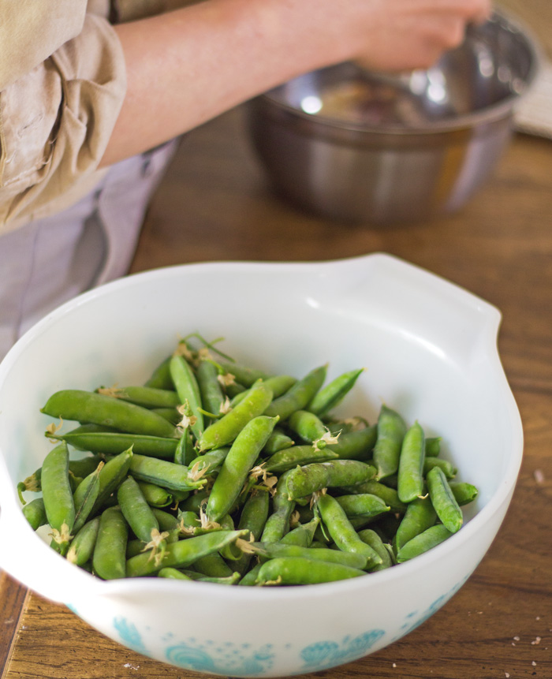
What's the overall length of the pile of pea pods at (x=236, y=479)? It comes to about 22.5 cm.
Judging by the image, how wide do you think the curved pea pod at (x=106, y=412) is? 1.5 cm wide.
